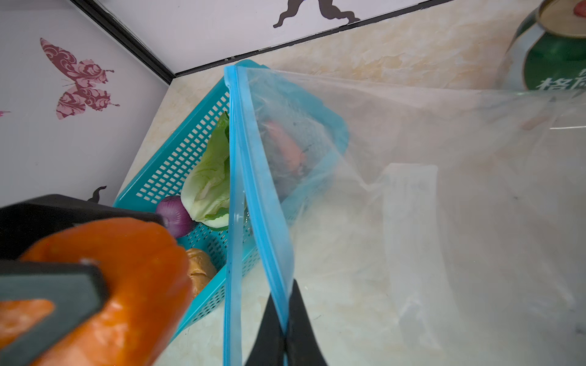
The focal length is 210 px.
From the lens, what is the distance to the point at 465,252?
213mm

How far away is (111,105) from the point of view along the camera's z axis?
0.611 m

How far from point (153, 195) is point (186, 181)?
11.0 cm

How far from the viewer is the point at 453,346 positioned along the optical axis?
0.633 feet

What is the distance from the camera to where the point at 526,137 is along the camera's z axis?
8.86 inches

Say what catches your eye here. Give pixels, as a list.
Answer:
- zipper (250, 177)
- bag (412, 190)

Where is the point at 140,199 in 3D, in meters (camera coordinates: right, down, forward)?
(-0.251, 0.042, 0.359)

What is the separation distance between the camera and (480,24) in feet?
0.963

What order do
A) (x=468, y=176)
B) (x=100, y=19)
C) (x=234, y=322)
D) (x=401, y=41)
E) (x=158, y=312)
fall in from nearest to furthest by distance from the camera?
(x=158, y=312) → (x=234, y=322) → (x=468, y=176) → (x=401, y=41) → (x=100, y=19)

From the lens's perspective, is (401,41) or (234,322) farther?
(401,41)

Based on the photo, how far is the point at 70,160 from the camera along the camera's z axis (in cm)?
54.3

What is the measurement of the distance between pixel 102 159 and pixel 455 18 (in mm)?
864

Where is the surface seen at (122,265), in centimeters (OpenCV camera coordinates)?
(-6.8, 3.7, 8.7)

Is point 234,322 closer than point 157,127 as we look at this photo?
Yes

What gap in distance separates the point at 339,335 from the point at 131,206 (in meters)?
0.368

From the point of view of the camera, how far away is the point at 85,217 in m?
0.129

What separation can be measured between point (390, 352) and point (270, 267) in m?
0.229

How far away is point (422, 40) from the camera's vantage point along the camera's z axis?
1.070 feet
